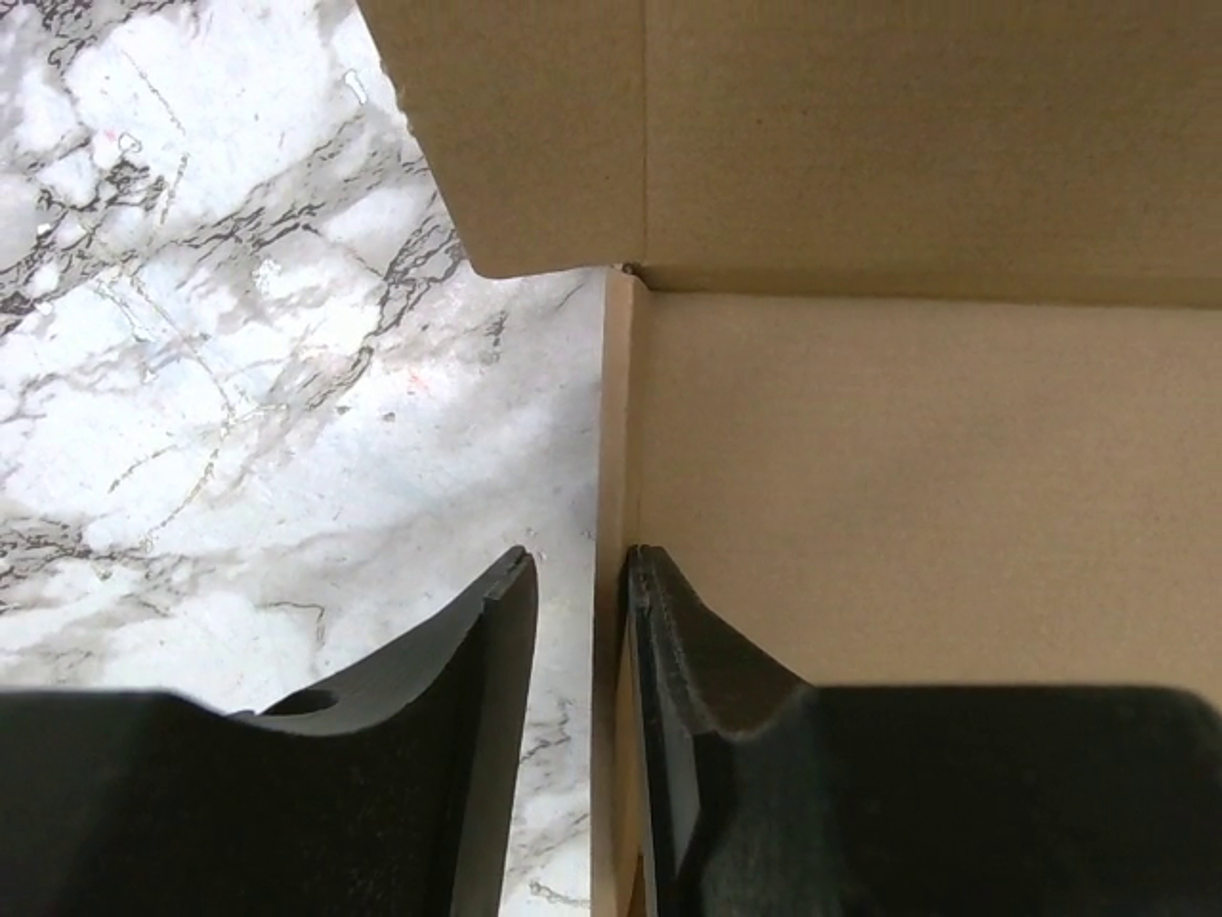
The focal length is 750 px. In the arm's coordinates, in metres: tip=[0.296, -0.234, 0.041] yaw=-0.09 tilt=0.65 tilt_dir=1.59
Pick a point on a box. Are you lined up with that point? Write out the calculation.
Box: at (913, 234)
Spot straight below the gripper: (581, 561)
Offset right in the picture ≈ 0.052 m
Offset up in the picture ≈ 0.061 m
Picture right, in the arm's axes = (cos(yaw), sin(yaw)) = (cos(-0.09), sin(-0.09)) = (0.996, -0.090)
Picture up, in the arm's axes = (-sin(yaw), cos(yaw)) = (0.090, 0.996)
Move = offset right · picture right + offset up · picture up = 0.052 · (0.996, -0.090) + 0.061 · (0.090, 0.996) = (0.057, 0.056) m
Target = tip + move = (0.296, -0.234) + (0.057, 0.056) = (0.353, -0.178) m
Length of the move = √(0.057² + 0.056²) = 0.080 m
Lined up (within 0.02 m)? 0.080 ≥ 0.02, so no
